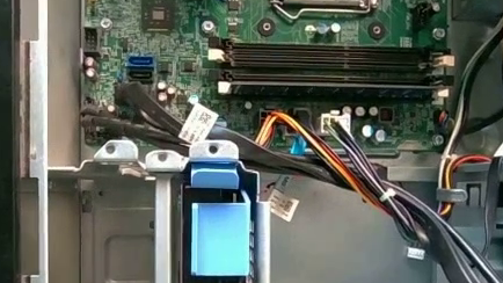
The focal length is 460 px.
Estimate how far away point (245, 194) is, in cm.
16.8
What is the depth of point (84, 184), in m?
0.311
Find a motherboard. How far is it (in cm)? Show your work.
Position in the image: (313, 19)
Edge pixels: (84, 36), (445, 36)
Apparent size = 445 - 84 = 361 px
Physical size: about 24.0 cm
Depth = focal length * physical size / apparent size = 460 * 24.0 / 361 = 30.6 cm
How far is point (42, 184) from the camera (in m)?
0.148
